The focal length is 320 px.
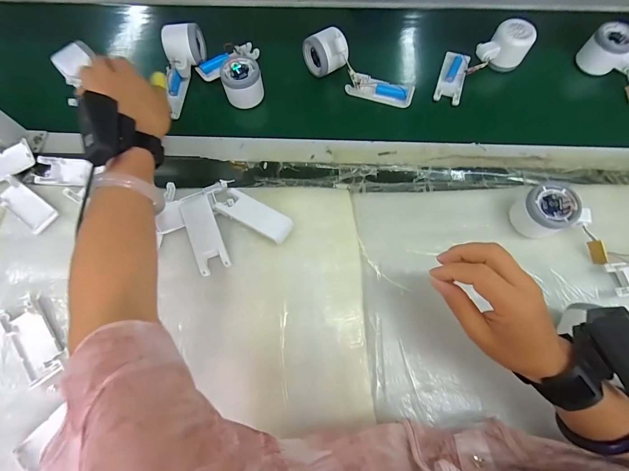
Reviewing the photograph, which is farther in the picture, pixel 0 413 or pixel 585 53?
pixel 585 53

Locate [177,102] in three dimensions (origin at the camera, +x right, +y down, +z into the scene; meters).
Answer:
(-0.220, -0.215, 0.511)

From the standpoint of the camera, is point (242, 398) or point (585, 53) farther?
point (585, 53)

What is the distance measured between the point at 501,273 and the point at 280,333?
0.784ft

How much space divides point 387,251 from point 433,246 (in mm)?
62

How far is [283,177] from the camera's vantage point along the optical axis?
459 millimetres

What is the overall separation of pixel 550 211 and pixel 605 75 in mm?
327

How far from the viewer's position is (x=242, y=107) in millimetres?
505

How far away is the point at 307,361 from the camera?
0.365 metres

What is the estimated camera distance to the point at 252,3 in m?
0.595

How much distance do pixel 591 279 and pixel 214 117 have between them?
59.4 centimetres

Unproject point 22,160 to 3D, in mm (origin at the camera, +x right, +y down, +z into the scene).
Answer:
(-420, -108, 455)

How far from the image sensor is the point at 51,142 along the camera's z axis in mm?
486

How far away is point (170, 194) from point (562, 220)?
0.494 metres

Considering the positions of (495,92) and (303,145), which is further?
(495,92)

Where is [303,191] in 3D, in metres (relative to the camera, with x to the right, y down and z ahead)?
(-0.015, -0.060, 0.434)

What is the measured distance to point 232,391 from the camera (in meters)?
0.343

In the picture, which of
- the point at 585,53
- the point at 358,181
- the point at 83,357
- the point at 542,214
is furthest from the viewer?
the point at 585,53

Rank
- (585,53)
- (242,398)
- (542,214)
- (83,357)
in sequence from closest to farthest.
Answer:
(83,357) → (242,398) → (542,214) → (585,53)

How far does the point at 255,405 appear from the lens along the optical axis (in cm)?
33.8

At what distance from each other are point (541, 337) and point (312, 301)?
0.226 meters

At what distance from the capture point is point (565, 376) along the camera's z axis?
269mm

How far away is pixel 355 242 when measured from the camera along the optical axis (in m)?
0.415
